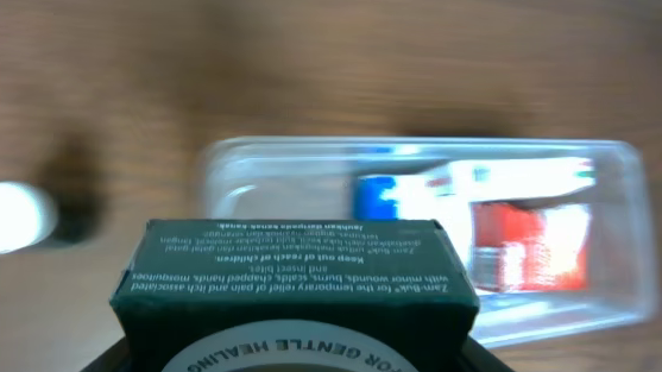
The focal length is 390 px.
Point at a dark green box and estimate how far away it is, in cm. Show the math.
Pixel: (367, 277)
Endpoints: (119, 317), (473, 317)
Apparent span = 473 - 119 = 354 px
Actual span ≈ 6.0 cm
Distance from the camera = focal length · actual span / apparent span = 390 · 6.0 / 354 = 6.6 cm
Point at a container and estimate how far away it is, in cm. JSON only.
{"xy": [277, 177], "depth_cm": 31.6}
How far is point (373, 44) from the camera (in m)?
0.351
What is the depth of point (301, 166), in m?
0.322
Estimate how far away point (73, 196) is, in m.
0.277
